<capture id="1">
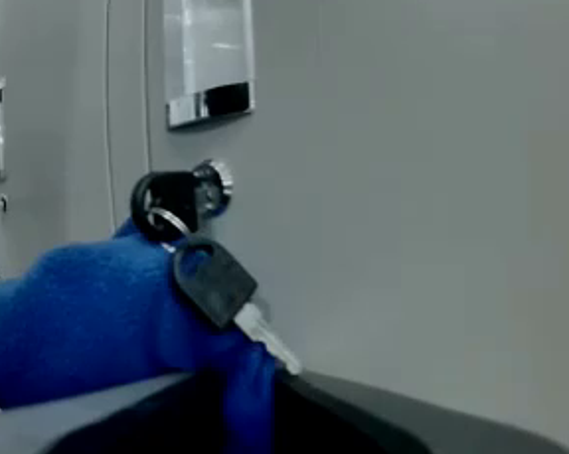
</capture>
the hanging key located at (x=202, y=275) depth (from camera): 4 inches
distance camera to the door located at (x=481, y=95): 3 inches
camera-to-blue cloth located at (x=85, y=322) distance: 3 inches
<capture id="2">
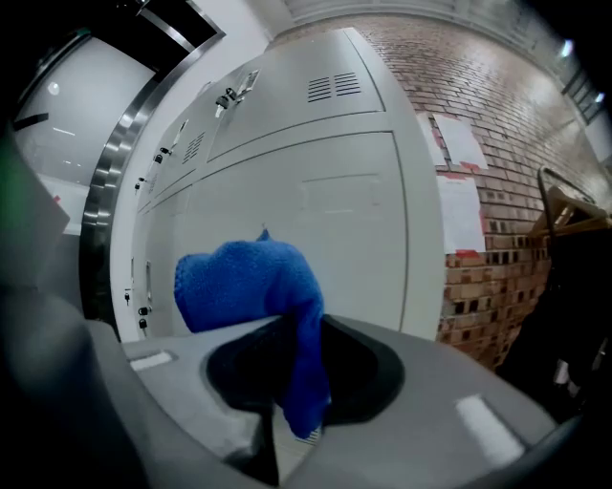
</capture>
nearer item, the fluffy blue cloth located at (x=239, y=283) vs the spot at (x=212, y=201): The fluffy blue cloth located at (x=239, y=283)
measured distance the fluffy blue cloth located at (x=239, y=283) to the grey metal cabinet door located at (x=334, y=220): 3 inches
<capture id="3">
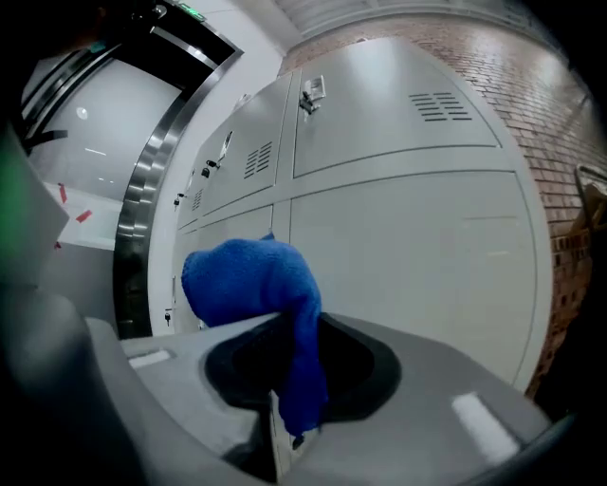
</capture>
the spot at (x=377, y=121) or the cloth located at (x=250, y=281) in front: The cloth located at (x=250, y=281)
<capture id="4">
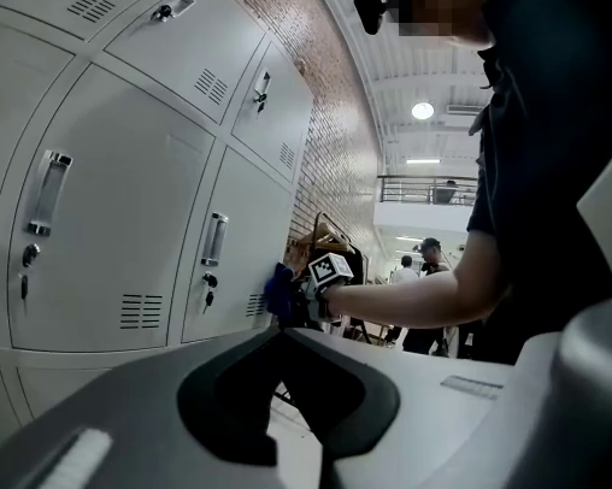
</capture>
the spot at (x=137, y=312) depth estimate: 8 inches
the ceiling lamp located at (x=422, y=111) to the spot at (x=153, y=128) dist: 222 inches
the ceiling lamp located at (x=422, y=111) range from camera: 142 inches
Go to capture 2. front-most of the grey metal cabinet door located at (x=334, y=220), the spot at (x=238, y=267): The spot at (x=238, y=267)
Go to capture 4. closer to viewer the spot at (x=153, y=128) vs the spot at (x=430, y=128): The spot at (x=153, y=128)
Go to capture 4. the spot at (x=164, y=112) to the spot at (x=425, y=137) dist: 234 inches
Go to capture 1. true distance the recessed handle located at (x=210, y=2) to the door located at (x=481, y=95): 4 inches
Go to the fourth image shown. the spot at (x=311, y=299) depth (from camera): 18 inches
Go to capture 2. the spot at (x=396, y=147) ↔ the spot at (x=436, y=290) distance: 5 inches
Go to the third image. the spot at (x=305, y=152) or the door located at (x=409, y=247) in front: The door located at (x=409, y=247)
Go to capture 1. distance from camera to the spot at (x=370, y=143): 3 inches
